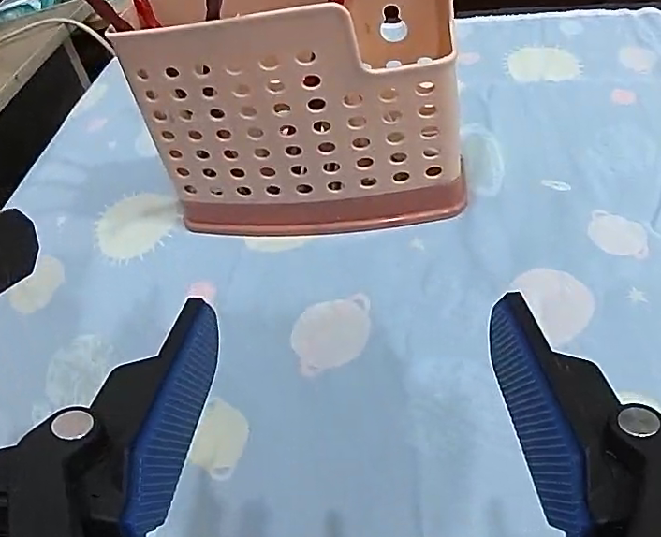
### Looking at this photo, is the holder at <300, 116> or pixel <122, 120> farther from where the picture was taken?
Pixel <122, 120>.

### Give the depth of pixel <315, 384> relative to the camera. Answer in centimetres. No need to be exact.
Roughly 29cm.

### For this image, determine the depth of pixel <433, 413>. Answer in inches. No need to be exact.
Roughly 10in.

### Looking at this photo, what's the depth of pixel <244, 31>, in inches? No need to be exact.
Roughly 10in.

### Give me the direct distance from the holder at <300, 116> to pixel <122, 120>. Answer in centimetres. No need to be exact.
Roughly 27cm.

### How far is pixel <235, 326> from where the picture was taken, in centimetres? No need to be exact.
Roughly 32cm.

